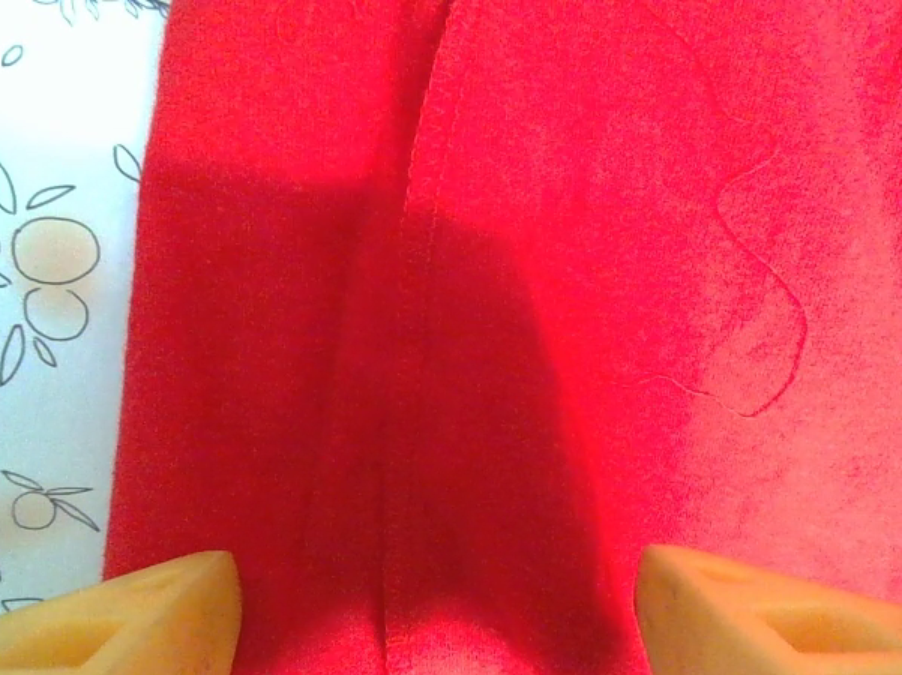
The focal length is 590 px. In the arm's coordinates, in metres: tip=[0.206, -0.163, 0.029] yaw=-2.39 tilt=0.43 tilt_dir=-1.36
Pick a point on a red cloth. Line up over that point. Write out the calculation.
Red cloth: pixel (517, 288)
Going straight down, the gripper lands at: (427, 554)
Offset right in the image ≈ 0.017 m
Offset up in the image ≈ 0.046 m
Image right, in the arm's axes = (cos(yaw), sin(yaw)) = (cos(-2.39), sin(-2.39)) = (-0.731, -0.683)
Image up, in the arm's axes = (-sin(yaw), cos(yaw)) = (0.683, -0.731)
Move = offset right * image right + offset up * image up = 0.017 * (-0.731, -0.683) + 0.046 * (0.683, -0.731) = (0.019, -0.045) m
Target = tip + move = (0.206, -0.163) + (0.019, -0.045) = (0.225, -0.208) m
Length of the move = sqrt(0.019^2 + (-0.045)^2) = 0.049 m
Lined up before the move (within 0.02 m)? 0.049 >= 0.02, so no
